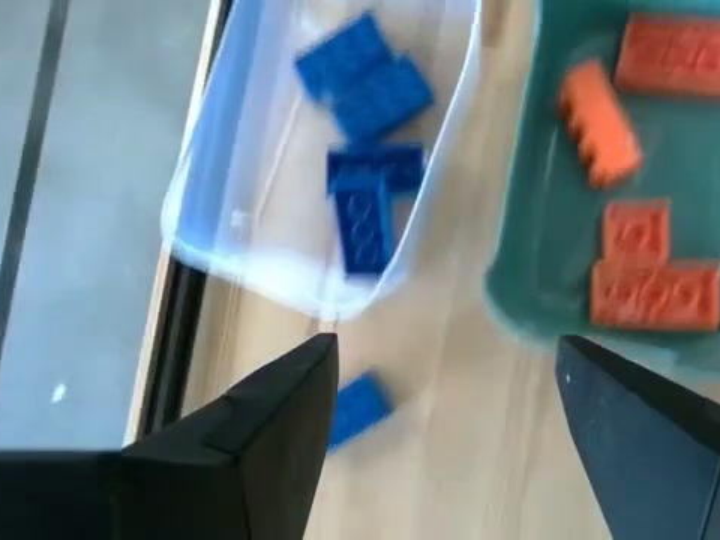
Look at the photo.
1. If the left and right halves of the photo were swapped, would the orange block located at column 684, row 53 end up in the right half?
no
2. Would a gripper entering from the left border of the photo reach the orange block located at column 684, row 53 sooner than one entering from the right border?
no
